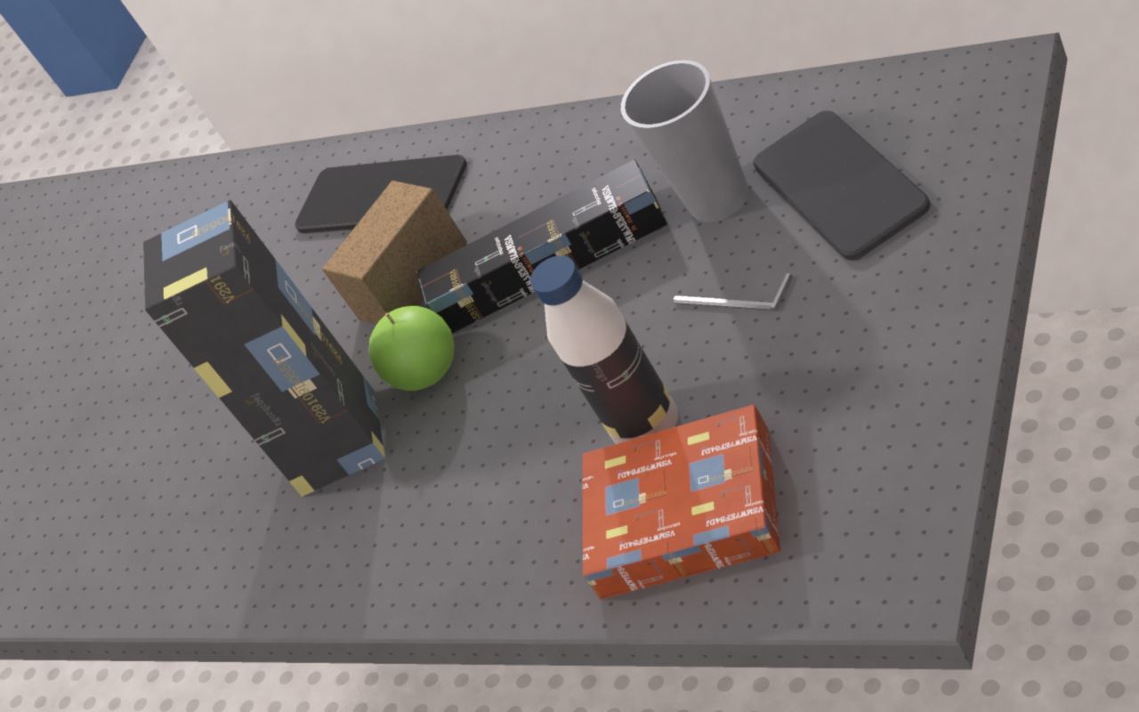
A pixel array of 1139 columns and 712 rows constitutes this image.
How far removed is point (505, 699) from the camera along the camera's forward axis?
2052 mm

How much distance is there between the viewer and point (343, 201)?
1.62 meters

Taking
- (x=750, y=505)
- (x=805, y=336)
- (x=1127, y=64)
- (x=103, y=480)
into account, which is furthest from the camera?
(x=1127, y=64)

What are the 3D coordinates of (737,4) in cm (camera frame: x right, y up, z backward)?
(15.8, 33.2, -186.1)

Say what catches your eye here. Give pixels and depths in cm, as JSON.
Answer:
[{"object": "hex key", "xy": [739, 303], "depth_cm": 135.4}, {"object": "bottle", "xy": [601, 353], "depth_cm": 124.3}]

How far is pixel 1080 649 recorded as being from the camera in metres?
1.81

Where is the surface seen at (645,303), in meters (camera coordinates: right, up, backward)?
(0.054, 0.038, -1.401)

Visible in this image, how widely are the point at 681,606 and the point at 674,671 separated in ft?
2.61

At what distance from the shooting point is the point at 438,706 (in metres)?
2.08

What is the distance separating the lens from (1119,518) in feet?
6.19

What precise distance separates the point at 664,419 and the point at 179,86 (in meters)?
2.02

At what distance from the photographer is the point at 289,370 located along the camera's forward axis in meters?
1.34

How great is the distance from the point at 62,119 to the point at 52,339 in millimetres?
1637

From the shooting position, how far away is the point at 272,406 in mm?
1355

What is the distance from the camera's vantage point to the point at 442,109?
6.840ft

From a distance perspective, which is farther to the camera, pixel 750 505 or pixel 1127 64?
pixel 1127 64

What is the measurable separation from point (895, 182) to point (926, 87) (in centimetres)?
10.2

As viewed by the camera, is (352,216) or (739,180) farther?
(352,216)
